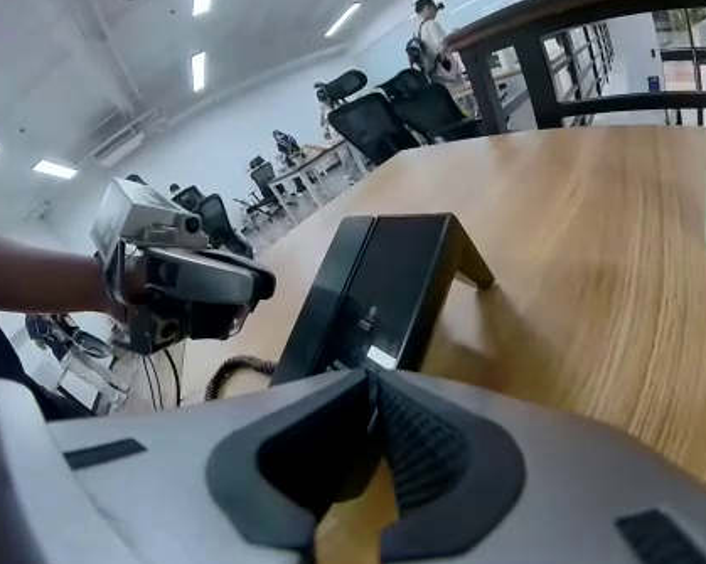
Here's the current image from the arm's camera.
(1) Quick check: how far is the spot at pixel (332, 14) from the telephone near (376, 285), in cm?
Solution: 592
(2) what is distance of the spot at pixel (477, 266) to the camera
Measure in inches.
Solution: 7
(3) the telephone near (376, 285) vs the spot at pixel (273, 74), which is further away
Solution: spot at pixel (273, 74)
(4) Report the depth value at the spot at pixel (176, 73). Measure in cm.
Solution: 292
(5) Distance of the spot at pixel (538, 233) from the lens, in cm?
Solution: 22
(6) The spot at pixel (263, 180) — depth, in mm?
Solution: 4241
